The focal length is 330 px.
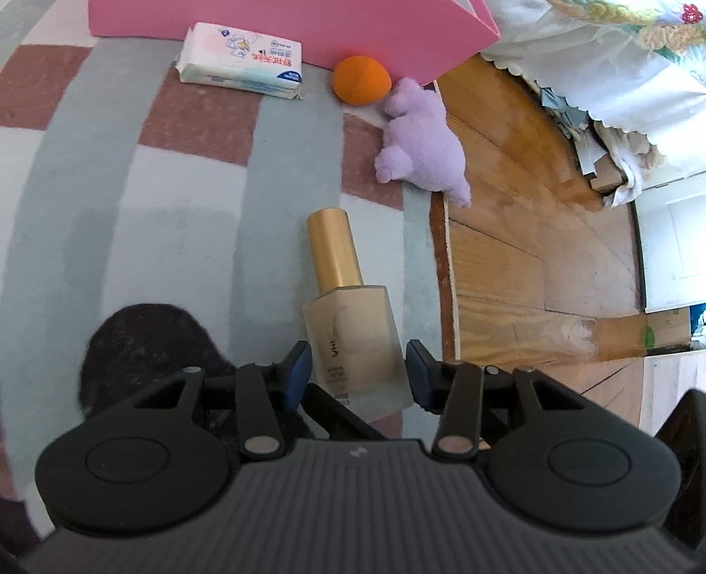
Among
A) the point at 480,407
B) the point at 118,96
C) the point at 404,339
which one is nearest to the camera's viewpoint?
the point at 480,407

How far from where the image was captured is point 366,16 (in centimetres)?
16.9

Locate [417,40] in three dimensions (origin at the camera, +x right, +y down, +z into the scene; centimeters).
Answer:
(4.5, -17.1, 19.5)

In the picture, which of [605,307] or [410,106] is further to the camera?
[605,307]

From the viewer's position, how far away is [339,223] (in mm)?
166

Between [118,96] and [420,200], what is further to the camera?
[420,200]

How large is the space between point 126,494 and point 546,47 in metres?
0.619

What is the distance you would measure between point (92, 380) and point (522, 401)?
0.570 feet

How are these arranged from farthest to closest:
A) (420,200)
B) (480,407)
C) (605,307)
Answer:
(605,307) → (420,200) → (480,407)

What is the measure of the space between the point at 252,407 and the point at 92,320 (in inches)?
4.31

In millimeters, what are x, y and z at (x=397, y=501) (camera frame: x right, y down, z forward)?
(7, 39, 46)

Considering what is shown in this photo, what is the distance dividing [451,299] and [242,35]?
0.249 metres

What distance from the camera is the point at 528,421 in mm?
63

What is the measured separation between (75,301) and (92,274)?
0.016m

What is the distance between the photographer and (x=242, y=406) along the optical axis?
0.242 ft

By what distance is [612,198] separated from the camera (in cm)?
68.9

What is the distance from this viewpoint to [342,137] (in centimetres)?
22.2

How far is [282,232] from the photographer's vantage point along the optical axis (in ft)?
0.606

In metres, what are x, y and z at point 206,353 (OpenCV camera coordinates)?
(-0.075, 0.041, 0.149)

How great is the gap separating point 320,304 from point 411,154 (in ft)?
0.419

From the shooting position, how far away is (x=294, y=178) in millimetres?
194

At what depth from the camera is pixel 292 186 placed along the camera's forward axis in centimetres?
19.3

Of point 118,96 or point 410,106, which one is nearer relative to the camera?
point 118,96
